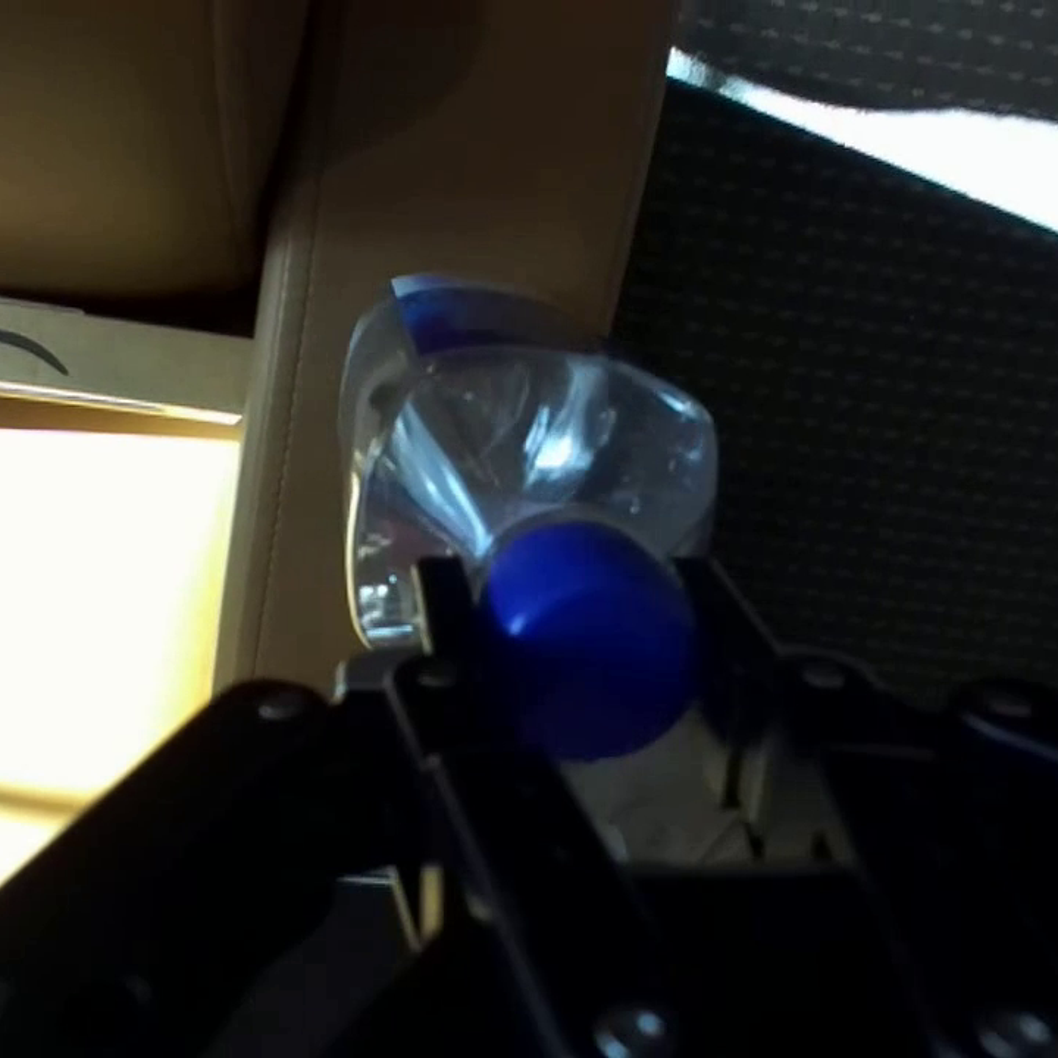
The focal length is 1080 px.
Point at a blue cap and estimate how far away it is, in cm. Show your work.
Position in the image: (585, 607)
Edges: (570, 522), (613, 756)
Size in the image = sqrt((613 - 570)**2 + (756 - 522)**2) = 238 px
Actual size ~ 3.4 cm
Distance from the camera = focal length * actual size / size in the image = 1080 * 3.4 / 238 = 15.4 cm
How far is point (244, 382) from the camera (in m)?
0.36
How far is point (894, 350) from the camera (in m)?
1.00
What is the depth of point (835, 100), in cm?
92.9
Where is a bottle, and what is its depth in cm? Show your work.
Position in the image: (532, 457)
Edges: (347, 502), (709, 542)
Size in the image = sqrt((709 - 347)**2 + (542 - 502)**2) = 364 px
Actual size ~ 6.3 cm
Distance from the camera = focal length * actual size / size in the image = 1080 * 6.3 / 364 = 18.7 cm
